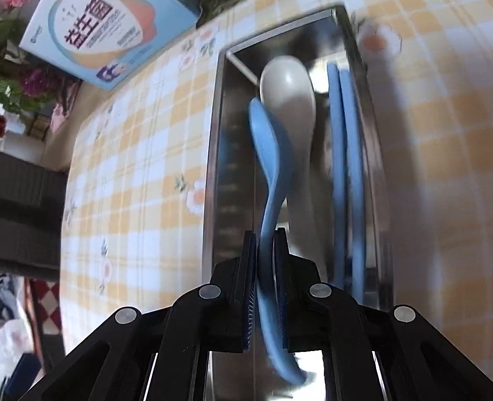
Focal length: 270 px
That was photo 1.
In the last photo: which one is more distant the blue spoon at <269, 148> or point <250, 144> Point <250, 144>.
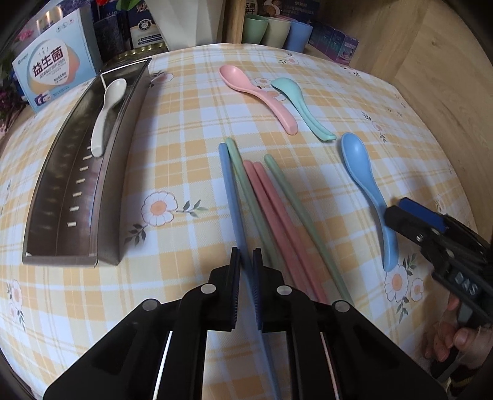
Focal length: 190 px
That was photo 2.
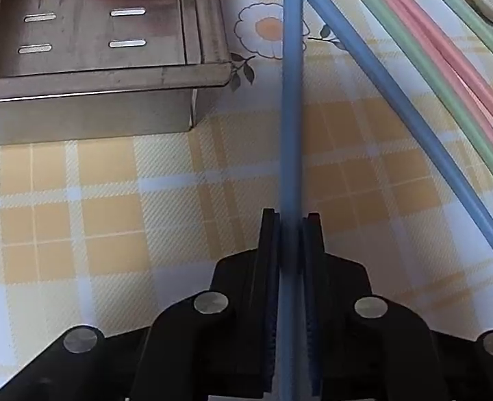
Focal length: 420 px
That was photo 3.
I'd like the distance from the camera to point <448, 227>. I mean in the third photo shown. 14.6 centimeters.
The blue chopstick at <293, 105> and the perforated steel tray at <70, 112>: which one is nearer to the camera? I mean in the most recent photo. The perforated steel tray.
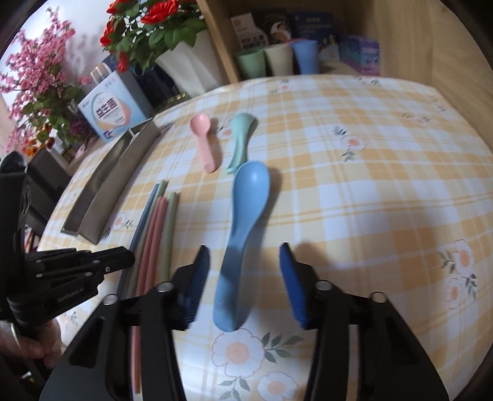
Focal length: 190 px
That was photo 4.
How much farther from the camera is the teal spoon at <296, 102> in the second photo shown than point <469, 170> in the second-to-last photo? 5.9 centimeters.
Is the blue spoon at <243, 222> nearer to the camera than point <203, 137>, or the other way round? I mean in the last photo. The blue spoon at <243, 222>.
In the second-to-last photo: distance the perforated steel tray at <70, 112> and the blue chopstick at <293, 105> 7.8 centimeters.
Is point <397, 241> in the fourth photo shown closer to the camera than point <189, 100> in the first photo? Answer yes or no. Yes.
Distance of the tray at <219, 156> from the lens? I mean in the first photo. 15.8 centimeters.
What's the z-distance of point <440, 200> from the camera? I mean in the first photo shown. 11.5 centimeters.
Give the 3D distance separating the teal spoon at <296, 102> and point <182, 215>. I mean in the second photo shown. 19.6 centimeters.
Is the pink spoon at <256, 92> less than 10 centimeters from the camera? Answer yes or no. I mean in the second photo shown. No.
